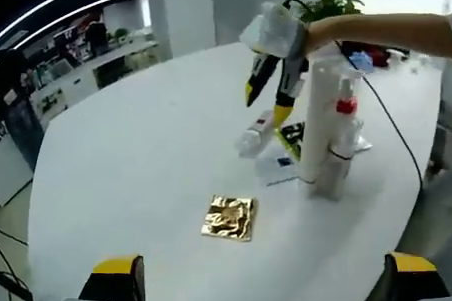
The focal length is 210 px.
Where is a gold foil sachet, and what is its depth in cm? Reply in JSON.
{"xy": [229, 218], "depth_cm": 27.1}
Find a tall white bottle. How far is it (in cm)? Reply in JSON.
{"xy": [321, 121], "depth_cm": 20.7}
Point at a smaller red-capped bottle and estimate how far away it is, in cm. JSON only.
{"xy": [341, 149], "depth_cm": 22.6}
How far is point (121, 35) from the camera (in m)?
3.322
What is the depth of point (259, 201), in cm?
29.2
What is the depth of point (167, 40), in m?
2.130
